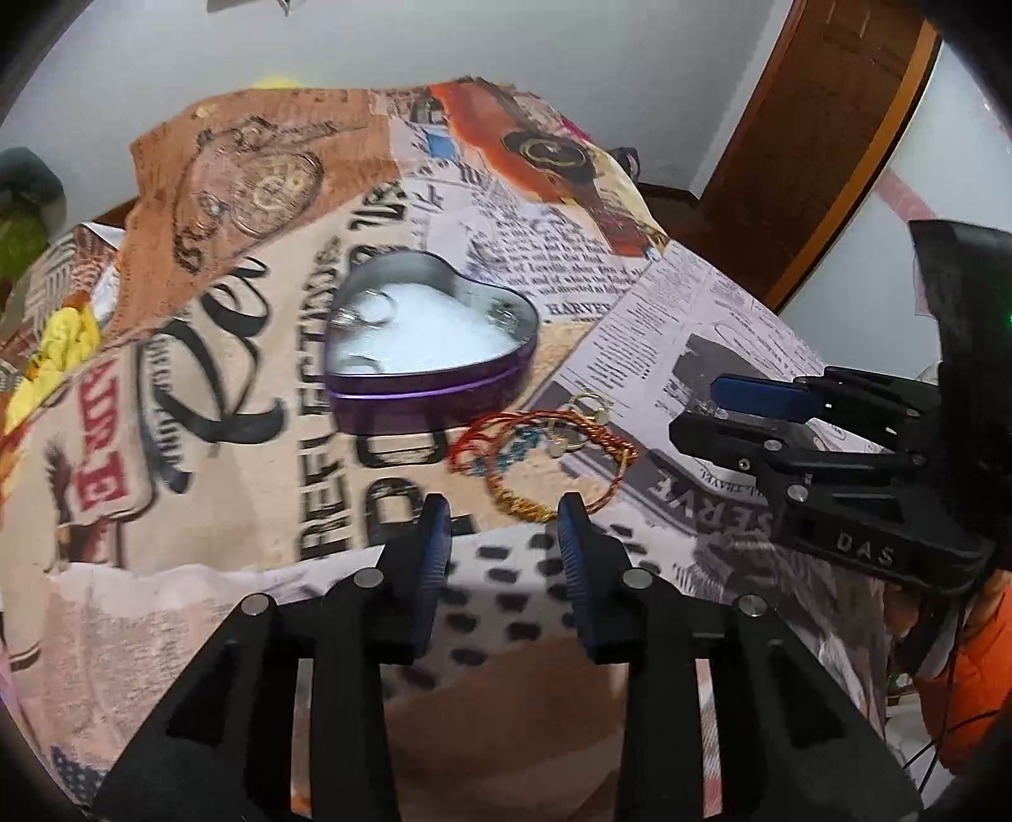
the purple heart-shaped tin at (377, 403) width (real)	9.0 centimetres
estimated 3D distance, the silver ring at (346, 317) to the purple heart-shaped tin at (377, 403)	5.1 centimetres
